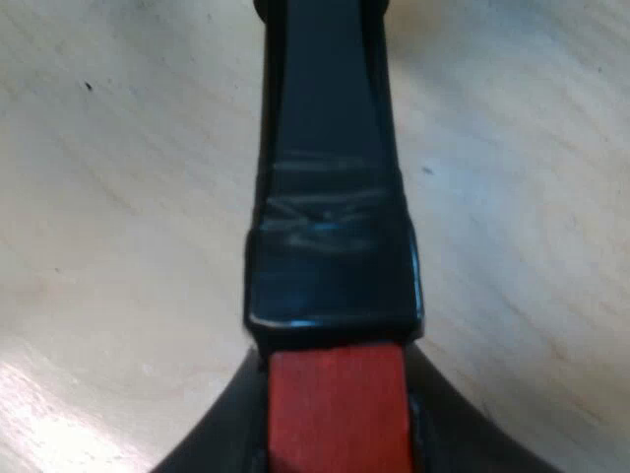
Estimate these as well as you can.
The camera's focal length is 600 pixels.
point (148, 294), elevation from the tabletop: 0 mm.
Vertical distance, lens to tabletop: 196 mm.
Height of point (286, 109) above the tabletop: 113 mm.
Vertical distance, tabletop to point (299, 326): 115 mm.
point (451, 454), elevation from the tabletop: 120 mm.
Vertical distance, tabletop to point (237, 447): 118 mm.
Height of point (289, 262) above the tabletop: 114 mm.
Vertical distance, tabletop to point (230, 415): 112 mm.
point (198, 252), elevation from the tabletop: 0 mm.
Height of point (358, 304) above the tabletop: 114 mm.
